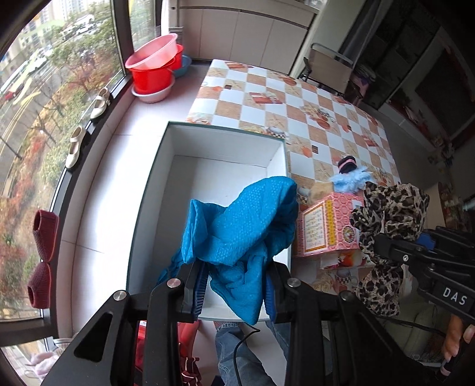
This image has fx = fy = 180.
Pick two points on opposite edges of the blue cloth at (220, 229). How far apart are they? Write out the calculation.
Physical size ≈ 5.1 cm
Edge pixels: (188, 215), (276, 254)
Size in pixels = √((276 - 188)² + (254 - 215)²) = 96 px
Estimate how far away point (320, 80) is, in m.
1.082
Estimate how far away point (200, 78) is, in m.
1.276
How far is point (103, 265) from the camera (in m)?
0.710
